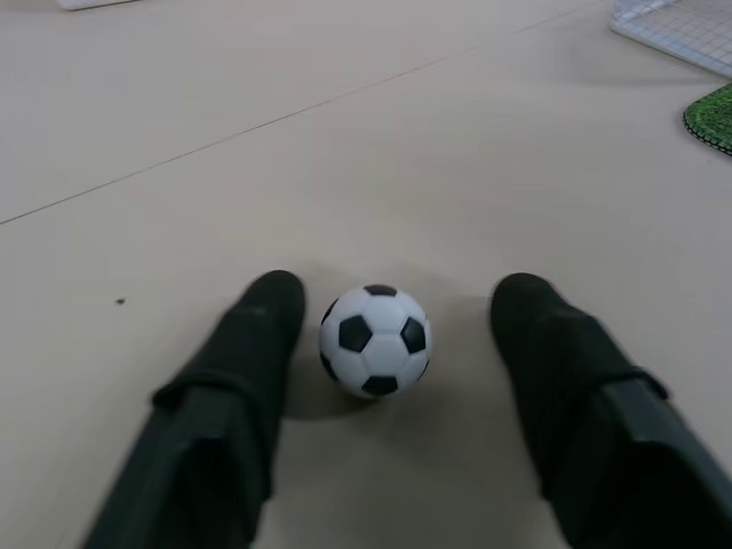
Please determine how far apart the point at (514,366) and the soccer ball at (375,340) are. A rough figure will do.

Somewhere around 3 cm.

Please determine how far apart the point at (479,56) and the point at (133,188) are. A rough figure will do.

Somewhere around 15 cm.

Please determine how far apart the point at (125,168) and the point at (364,363) are. A rough figure will do.

Somewhere around 12 cm.

